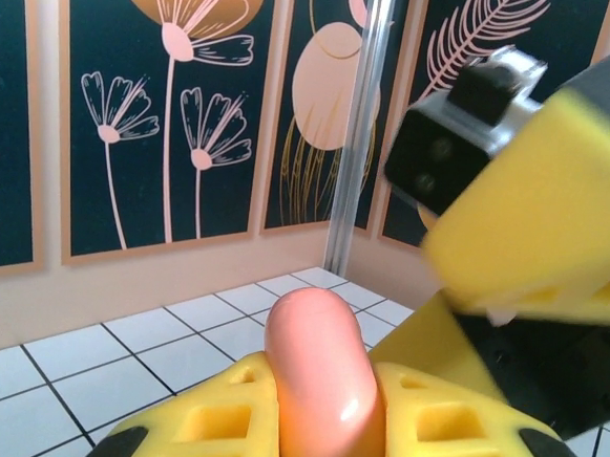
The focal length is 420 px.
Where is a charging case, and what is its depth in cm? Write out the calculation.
Pixel: (322, 382)
Edges: (279, 393), (375, 379)
Apparent size = sqrt((375 - 279)^2 + (393 - 379)^2) = 97 px
Real size: about 1.8 cm
Distance = focal length * real size / apparent size = 420 * 1.8 / 97 = 7.8 cm
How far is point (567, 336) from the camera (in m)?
0.140
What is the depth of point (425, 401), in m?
0.072
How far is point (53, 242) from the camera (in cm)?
53.0
